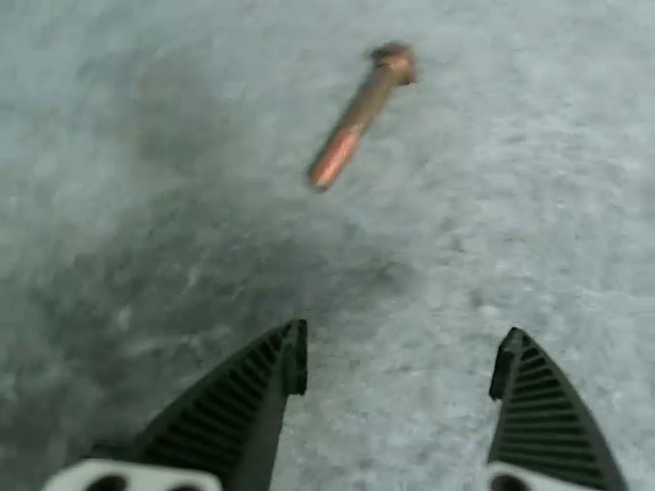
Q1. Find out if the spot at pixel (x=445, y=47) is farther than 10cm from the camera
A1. yes

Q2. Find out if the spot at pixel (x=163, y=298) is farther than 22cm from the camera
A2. no

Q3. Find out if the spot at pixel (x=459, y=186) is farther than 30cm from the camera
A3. no

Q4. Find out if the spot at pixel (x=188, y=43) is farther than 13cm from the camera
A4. yes

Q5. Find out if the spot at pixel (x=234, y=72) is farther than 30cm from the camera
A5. no

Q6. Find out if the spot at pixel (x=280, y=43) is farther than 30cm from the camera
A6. no

